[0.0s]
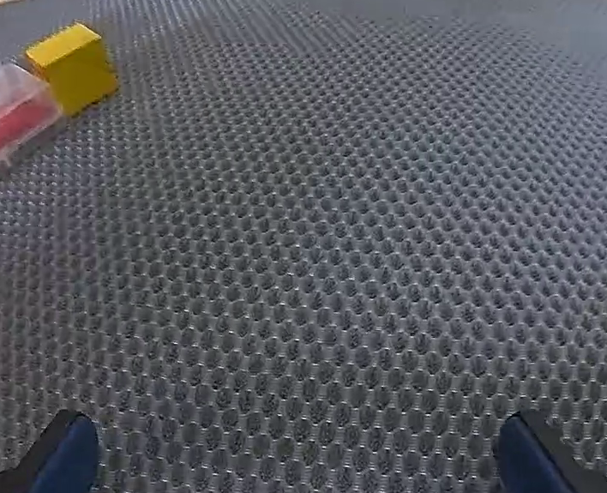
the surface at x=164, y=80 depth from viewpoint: 25 centimetres
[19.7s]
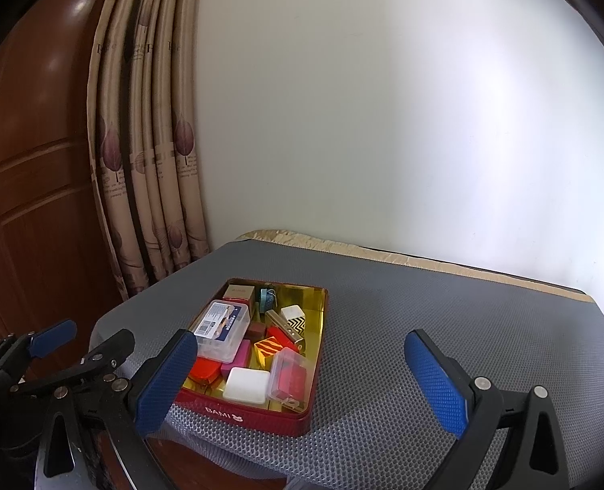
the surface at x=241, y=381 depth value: 26 centimetres
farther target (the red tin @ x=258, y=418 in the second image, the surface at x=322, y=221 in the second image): The surface at x=322, y=221 in the second image
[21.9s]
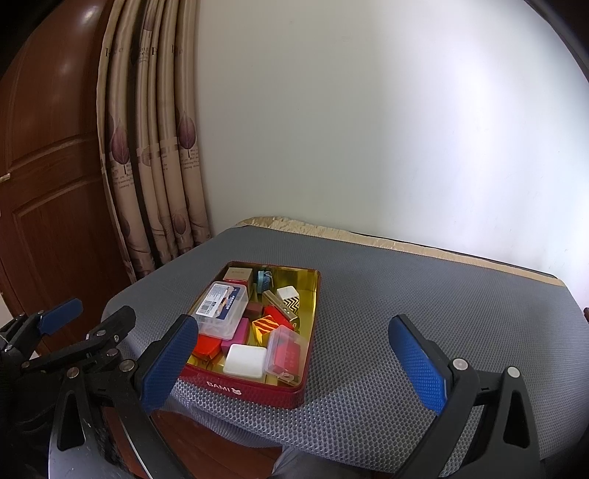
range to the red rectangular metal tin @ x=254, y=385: 21 centimetres
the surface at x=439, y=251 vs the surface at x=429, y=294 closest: The surface at x=429, y=294
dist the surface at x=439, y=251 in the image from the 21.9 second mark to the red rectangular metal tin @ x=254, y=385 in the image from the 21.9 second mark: 59 centimetres
